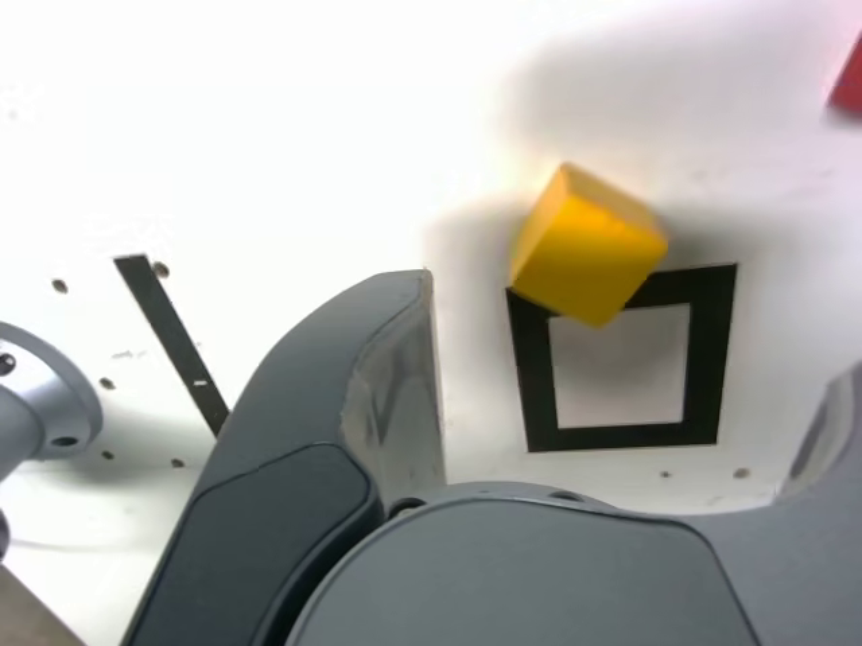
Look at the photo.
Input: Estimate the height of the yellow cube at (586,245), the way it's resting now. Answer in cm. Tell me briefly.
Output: It stands 4.0 cm high.
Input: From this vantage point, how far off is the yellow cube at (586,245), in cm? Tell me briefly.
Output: Looks like 18.1 cm.
